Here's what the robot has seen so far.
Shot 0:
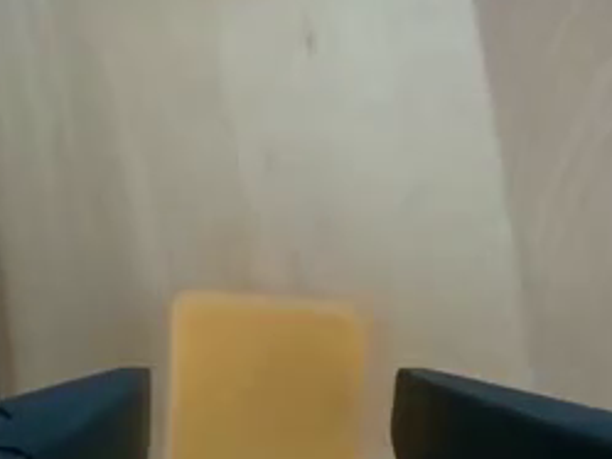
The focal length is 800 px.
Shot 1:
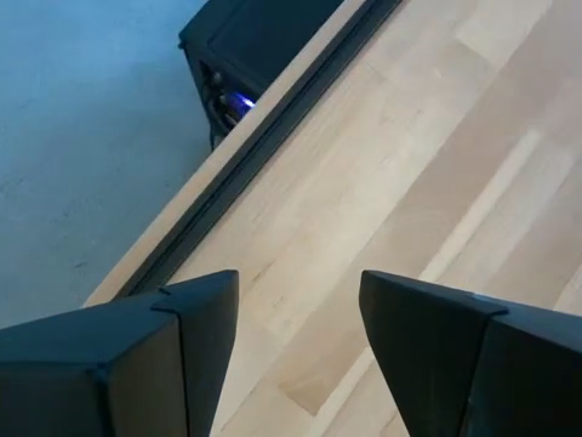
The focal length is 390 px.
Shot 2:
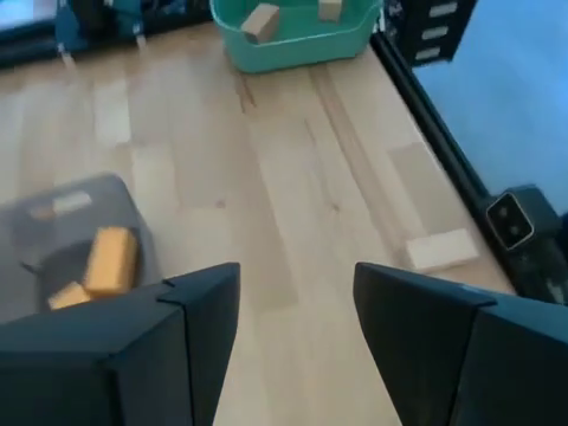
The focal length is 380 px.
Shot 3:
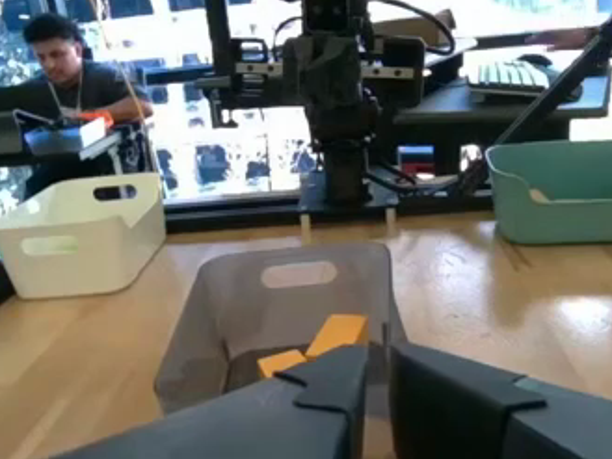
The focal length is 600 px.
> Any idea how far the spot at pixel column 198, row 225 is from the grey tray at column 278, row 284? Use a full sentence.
Measured point to point, the spot at pixel column 198, row 225 and the grey tray at column 278, row 284 are 34.9 cm apart.
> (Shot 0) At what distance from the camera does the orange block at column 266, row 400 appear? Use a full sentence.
The scene depth at the orange block at column 266, row 400 is 12.6 cm.
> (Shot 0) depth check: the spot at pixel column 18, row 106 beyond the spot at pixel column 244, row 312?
Yes.
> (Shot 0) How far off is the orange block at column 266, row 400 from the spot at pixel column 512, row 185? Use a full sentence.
The direct distance between the spot at pixel column 512, row 185 and the orange block at column 266, row 400 works out to 6.3 cm.
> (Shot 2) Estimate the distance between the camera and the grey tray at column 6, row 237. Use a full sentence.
Seen from the camera, the grey tray at column 6, row 237 lies at a depth of 34.0 cm.
